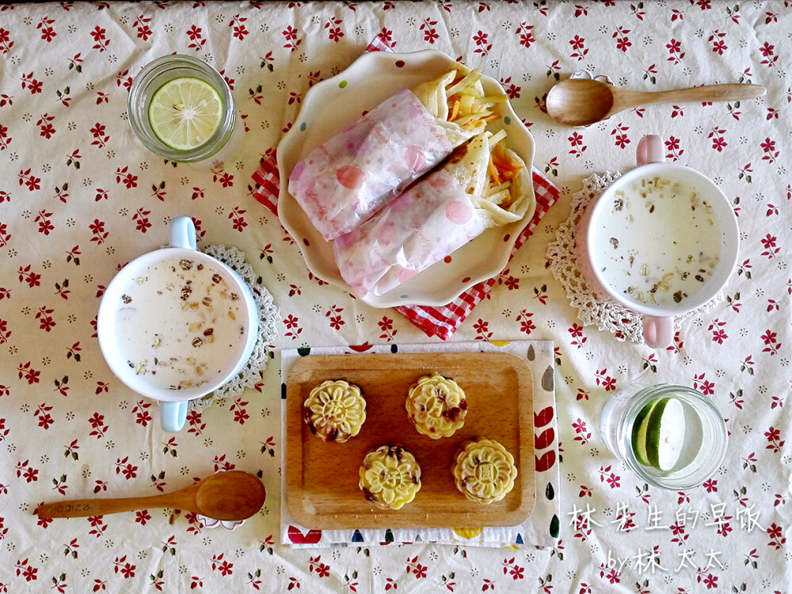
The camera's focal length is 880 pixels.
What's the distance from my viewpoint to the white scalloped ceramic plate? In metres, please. 0.710 m
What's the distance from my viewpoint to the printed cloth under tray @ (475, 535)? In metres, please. 0.717 m
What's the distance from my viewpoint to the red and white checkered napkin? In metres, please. 0.714 m
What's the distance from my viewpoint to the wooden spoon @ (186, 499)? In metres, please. 0.700 m
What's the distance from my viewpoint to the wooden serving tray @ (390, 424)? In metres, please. 0.715 m
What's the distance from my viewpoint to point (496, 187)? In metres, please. 0.688 m
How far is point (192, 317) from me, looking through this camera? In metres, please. 0.684 m
